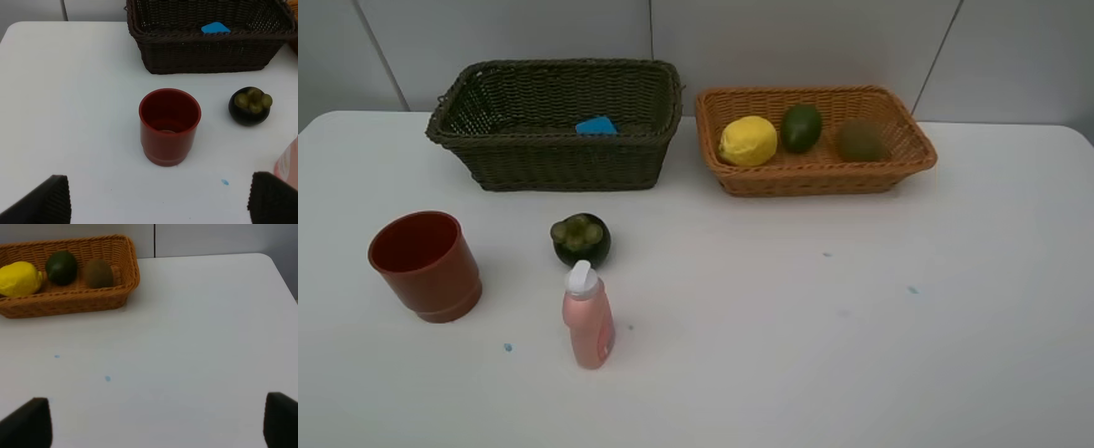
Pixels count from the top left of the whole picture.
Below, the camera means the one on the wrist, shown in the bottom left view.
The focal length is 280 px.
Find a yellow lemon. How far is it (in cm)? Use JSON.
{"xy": [18, 278], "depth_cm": 51.9}
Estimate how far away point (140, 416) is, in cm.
40.5
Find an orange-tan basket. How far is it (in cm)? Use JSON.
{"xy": [69, 302], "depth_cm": 51.1}
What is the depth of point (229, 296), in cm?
58.5
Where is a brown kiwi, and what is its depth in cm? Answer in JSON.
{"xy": [98, 274], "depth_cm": 53.3}
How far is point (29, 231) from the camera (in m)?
0.61
